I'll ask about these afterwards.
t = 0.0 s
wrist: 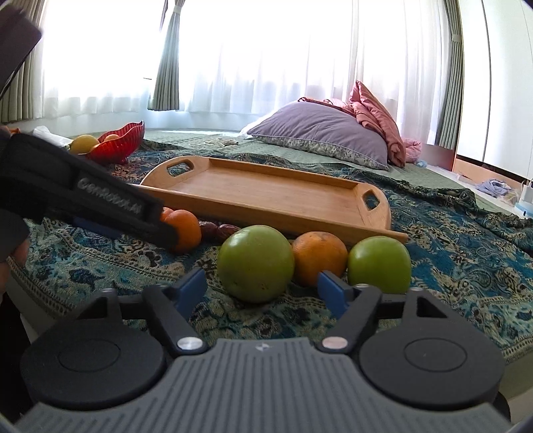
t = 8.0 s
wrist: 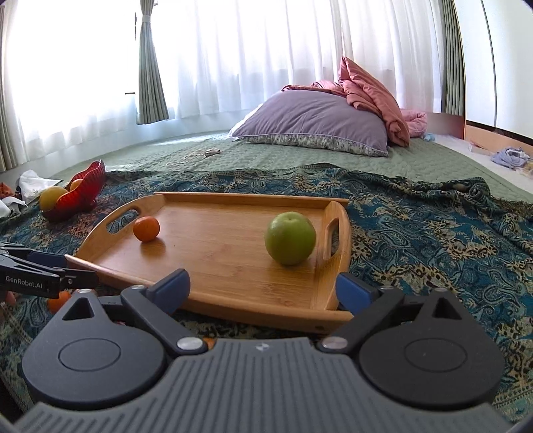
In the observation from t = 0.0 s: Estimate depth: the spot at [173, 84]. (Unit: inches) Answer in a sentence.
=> Seen from the camera, the spot at [173, 84] lies at a depth of 64.8 in.
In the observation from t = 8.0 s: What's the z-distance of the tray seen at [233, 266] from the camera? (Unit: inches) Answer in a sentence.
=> From the lens, the tray seen at [233, 266] is about 11.1 in away.
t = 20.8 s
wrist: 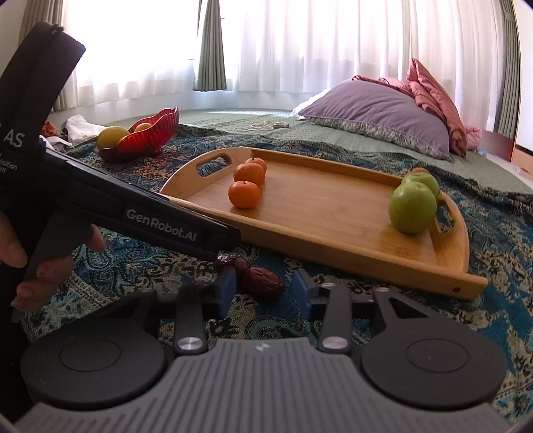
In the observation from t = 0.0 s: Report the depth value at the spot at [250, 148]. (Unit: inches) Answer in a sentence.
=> The spot at [250, 148] has a depth from the camera of 37.5 in.
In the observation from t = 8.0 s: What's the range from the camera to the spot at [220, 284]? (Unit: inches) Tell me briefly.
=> The spot at [220, 284] is at a depth of 10.0 in.
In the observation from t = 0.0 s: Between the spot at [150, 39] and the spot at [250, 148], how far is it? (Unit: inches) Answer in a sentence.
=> distance from the spot at [250, 148] to the spot at [150, 39] is roughly 61.1 in
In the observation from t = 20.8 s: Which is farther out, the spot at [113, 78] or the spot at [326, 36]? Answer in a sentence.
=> Of the spot at [113, 78] and the spot at [326, 36], the one with the larger depth is the spot at [326, 36].
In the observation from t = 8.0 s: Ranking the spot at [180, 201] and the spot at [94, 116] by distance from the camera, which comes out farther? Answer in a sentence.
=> Of the spot at [180, 201] and the spot at [94, 116], the one sitting further away is the spot at [94, 116].
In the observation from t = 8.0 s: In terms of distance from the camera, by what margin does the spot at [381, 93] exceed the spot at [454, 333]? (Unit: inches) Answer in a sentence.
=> With the spot at [454, 333] set to zero depth, the spot at [381, 93] sits at 33.6 in.
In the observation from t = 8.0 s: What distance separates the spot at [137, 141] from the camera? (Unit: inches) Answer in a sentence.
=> The distance from the camera to the spot at [137, 141] is 69.7 in.
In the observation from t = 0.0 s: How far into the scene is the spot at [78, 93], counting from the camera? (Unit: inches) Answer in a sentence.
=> The range from the camera to the spot at [78, 93] is 39.1 in.
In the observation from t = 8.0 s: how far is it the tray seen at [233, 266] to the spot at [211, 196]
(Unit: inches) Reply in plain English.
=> Straight-line distance, the tray seen at [233, 266] to the spot at [211, 196]: 7.9 in.
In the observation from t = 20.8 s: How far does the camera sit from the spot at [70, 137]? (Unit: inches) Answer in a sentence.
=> The spot at [70, 137] lies at roughly 27.3 in from the camera.
